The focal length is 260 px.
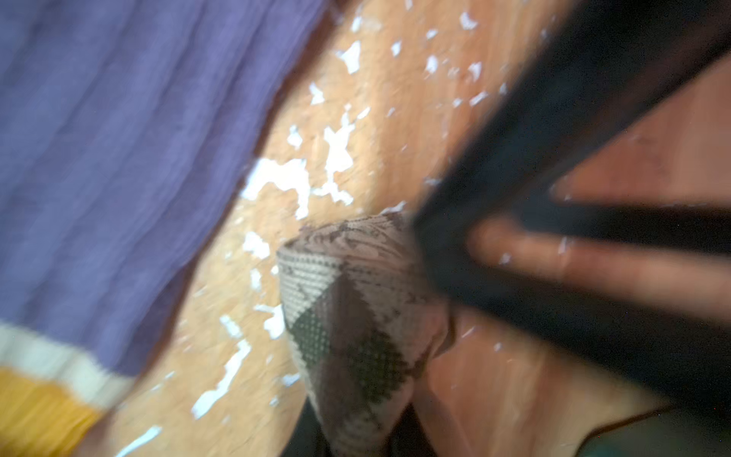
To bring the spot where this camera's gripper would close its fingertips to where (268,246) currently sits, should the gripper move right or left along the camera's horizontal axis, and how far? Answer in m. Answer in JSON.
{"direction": "left", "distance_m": 0.033}

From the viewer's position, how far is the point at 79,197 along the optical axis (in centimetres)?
6.9

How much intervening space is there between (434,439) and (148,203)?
0.097m

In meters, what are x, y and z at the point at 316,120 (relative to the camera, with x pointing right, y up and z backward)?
(-0.015, 0.035, -0.096)

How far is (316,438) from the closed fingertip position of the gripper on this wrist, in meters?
0.036

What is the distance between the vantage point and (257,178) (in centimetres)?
9.3

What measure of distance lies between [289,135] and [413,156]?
0.171 ft

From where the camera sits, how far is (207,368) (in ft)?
0.322

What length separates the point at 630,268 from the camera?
17.9 cm

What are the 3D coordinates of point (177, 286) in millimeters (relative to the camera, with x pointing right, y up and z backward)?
(-59, -20, -84)

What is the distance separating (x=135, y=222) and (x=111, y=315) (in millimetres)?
27

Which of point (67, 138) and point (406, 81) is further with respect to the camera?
point (406, 81)

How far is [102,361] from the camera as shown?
3.06 inches

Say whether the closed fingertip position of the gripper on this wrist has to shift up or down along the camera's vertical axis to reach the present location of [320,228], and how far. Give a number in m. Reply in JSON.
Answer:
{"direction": "up", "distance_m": 0.048}

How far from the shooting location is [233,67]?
76 mm

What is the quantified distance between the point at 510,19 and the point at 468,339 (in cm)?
14.8

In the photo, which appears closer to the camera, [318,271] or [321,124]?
[318,271]

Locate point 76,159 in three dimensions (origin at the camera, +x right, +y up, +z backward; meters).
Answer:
(-0.075, 0.016, -0.068)

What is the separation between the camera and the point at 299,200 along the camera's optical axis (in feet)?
0.324

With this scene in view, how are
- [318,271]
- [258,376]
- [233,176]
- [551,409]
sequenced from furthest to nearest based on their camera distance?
[551,409] > [258,376] > [233,176] > [318,271]

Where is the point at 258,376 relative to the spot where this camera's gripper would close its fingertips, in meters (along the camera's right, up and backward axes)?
(-0.040, -0.009, -0.011)

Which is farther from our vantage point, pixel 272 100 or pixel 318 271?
pixel 272 100

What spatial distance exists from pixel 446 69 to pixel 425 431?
0.395ft

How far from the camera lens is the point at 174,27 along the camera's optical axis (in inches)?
2.73

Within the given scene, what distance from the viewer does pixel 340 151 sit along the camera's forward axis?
0.331 ft

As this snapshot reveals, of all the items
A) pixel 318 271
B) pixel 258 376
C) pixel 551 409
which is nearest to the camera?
pixel 318 271

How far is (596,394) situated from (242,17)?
0.992 ft
